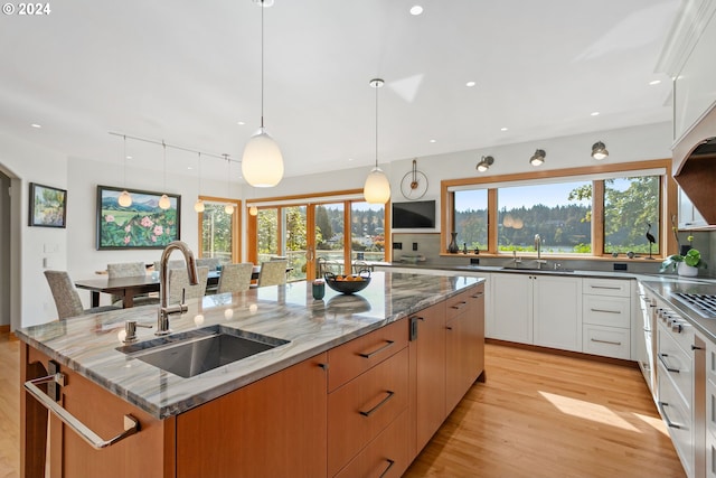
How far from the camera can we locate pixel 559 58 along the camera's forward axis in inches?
95.5

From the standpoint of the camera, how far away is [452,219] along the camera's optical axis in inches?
205

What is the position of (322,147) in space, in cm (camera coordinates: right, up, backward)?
(-49, 128, -482)

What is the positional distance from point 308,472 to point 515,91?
3131 mm

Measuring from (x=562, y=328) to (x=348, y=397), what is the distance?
3.42 m

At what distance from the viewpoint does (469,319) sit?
2771 mm

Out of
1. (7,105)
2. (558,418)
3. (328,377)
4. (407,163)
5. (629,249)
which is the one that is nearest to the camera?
(328,377)

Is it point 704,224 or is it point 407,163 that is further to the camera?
point 407,163

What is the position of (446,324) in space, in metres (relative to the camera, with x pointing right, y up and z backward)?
(0.60, -0.57, -2.32)

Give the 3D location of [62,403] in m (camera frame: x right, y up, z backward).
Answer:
(-1.00, -0.56, -1.17)

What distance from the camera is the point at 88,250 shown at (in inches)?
218

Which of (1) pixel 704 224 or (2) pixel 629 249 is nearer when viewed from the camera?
(1) pixel 704 224

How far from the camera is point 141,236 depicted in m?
6.17

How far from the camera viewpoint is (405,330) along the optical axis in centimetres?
180

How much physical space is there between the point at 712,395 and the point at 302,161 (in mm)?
5284

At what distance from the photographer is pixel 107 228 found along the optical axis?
574 cm

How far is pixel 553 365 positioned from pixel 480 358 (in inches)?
43.0

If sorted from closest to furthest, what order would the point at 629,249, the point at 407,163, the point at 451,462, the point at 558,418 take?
the point at 451,462
the point at 558,418
the point at 629,249
the point at 407,163

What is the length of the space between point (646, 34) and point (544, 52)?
552 mm

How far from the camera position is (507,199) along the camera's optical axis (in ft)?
15.7

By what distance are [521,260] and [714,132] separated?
10.3 ft

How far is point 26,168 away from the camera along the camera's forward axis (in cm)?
445
